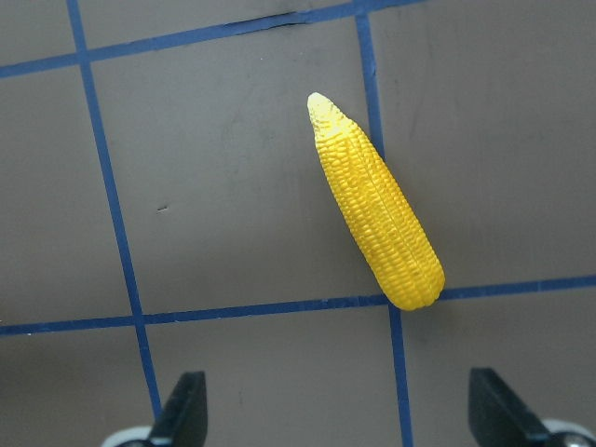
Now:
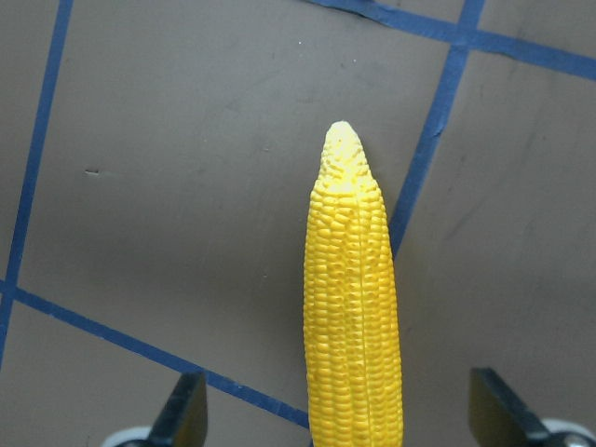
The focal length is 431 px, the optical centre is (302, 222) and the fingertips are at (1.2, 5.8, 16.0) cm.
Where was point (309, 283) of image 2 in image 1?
[341, 200]
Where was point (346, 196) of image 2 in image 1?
[338, 134]
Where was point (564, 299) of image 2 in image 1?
[498, 136]
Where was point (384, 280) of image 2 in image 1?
[384, 175]
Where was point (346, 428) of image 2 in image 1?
[405, 273]
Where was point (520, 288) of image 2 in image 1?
[469, 143]
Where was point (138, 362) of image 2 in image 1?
[251, 321]
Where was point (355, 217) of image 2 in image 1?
[349, 144]
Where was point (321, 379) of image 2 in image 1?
[376, 252]
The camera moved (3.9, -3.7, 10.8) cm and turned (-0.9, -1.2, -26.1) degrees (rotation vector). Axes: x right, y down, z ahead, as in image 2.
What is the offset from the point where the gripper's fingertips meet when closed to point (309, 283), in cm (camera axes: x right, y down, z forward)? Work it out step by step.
In image 1: (341, 200)
Lens distortion: small
Without the rotation = (341, 200) rotated by (0.9, 1.2, 26.1) degrees = (357, 215)
Shift in y = 215 - 283 = -68 px
Pixels from centre = 215 - 222 = -7 px
Depth = (focal length * move down - pixels from centre * move ahead) / shift = (431 * (-3.7) - (-7) * 10.8) / (-68) = (-1594.7 - (-75.6)) / (-68) = -1519.1 / (-68) = 22.3 cm
Right of the camera = (x - centre x) * depth / focal length = (309 - 302) * 22.3 / 431 = 0.4 cm
Down from the camera = (y - centre y) * depth / focal length = (283 - 222) * 22.3 / 431 = 3.2 cm
Offset = (right, down, depth) - fingertips = (0.4, 3.2, 22.3) - (1.2, 5.8, 16.0) = (-0.8, -2.6, 6.3) cm
Between the fingers? no
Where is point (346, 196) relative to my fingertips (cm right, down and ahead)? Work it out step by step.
In image 1: (338, 134)
Lens distortion: small
Without the rotation = (338, 134) rotated by (0.9, 1.2, 26.1) degrees = (384, 154)
Shift in y = 154 - 196 = -42 px
Pixels from centre = 154 - 222 = -68 px
Depth = (focal length * move down - pixels from centre * move ahead) / shift = (431 * (-3.7) - (-68) * 10.8) / (-42) = (-1594.7 - (-734.4)) / (-42) = -860.3 / (-42) = 20.5 cm
Right of the camera = (x - centre x) * depth / focal length = (346 - 302) * 20.5 / 431 = 2.1 cm
Down from the camera = (y - centre y) * depth / focal length = (196 - 222) * 20.5 / 431 = -1.2 cm
Offset = (right, down, depth) - fingertips = (2.1, -1.2, 20.5) - (1.2, 5.8, 16.0) = (0.9, -7.0, 4.5) cm
Between the fingers? no
